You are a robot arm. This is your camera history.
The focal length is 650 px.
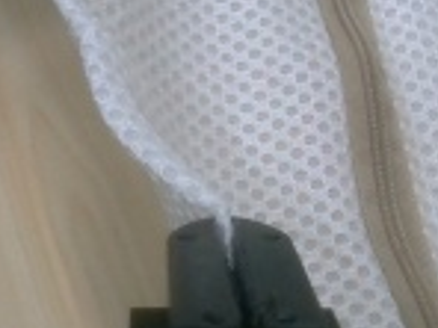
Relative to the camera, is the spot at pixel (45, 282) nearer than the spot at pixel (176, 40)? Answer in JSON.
{"value": false}
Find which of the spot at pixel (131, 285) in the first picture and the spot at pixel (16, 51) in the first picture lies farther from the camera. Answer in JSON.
{"value": "spot at pixel (16, 51) in the first picture"}
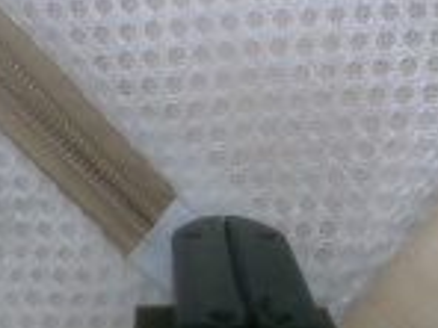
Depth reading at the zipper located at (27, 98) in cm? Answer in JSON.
{"value_cm": 11.3}
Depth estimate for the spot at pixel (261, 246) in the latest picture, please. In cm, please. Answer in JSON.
{"value_cm": 8.6}
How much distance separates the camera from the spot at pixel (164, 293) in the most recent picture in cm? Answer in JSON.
{"value_cm": 9.6}
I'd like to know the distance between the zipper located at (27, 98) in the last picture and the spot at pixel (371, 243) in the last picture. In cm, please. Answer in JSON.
{"value_cm": 6.4}
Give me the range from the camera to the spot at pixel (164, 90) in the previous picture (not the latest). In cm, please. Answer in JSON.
{"value_cm": 14.7}
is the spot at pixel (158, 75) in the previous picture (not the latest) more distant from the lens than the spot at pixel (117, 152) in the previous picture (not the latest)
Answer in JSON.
{"value": false}
